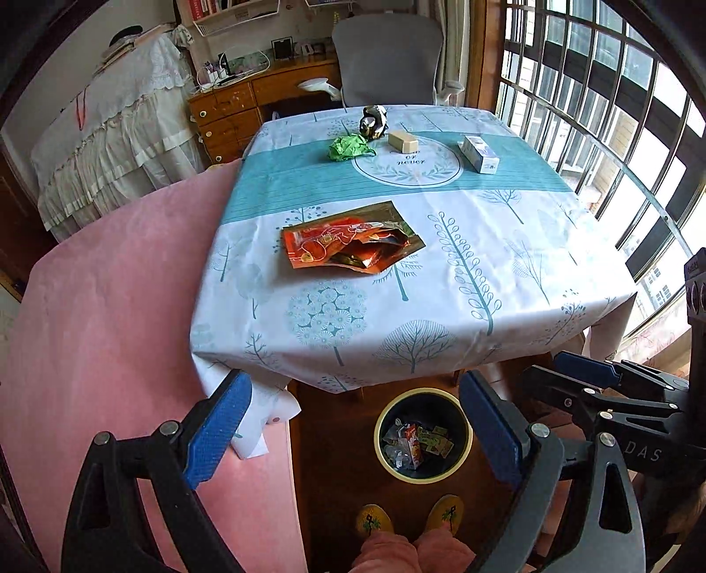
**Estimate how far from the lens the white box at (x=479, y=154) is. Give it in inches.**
15.2

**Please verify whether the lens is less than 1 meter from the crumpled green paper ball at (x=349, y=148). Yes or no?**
Yes

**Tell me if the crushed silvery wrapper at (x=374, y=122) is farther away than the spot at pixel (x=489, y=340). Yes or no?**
Yes

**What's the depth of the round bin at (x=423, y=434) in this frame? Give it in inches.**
26.6

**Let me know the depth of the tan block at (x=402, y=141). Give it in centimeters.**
43.2

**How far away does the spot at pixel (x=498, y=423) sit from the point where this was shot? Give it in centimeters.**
7.4

